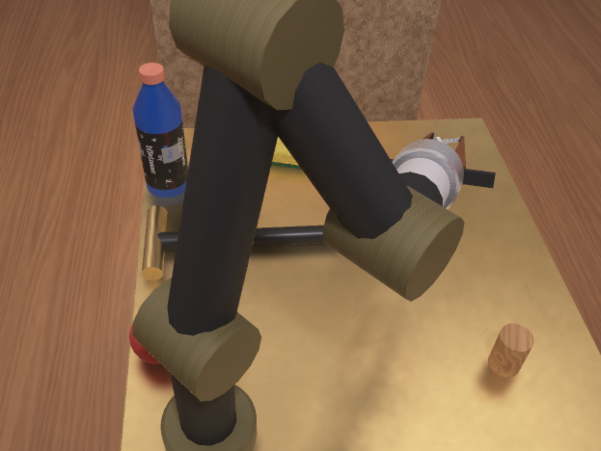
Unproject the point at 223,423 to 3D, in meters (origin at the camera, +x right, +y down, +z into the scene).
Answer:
(-0.074, 0.189, 0.612)

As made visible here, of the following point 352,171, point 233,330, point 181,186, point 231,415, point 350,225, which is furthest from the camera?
point 181,186

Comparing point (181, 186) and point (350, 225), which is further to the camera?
point (181, 186)

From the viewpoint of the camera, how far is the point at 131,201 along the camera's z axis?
201.8cm

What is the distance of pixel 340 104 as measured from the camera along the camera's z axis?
0.412 meters

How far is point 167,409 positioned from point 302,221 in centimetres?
34.1

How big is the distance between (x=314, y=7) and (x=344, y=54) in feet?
3.379

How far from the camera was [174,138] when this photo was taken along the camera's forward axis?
2.809 ft

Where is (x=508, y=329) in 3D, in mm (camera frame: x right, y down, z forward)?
(234, 116, 719)

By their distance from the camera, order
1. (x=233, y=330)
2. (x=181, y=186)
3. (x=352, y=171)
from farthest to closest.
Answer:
(x=181, y=186)
(x=233, y=330)
(x=352, y=171)

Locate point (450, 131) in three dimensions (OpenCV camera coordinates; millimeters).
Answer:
(248, -155, 1057)

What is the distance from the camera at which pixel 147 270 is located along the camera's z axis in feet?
2.628

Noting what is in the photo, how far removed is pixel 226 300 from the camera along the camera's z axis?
1.615 ft

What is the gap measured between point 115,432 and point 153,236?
33.01 inches

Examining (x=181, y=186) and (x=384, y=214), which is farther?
(x=181, y=186)

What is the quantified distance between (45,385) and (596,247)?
5.281 feet

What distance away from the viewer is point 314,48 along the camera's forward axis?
0.386 metres

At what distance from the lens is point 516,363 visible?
0.717m

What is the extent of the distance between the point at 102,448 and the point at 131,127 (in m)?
1.195

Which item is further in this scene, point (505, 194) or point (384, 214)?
point (505, 194)

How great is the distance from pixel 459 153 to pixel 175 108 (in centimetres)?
37.8

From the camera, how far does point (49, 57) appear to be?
2.575 meters

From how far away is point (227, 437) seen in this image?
63.7cm
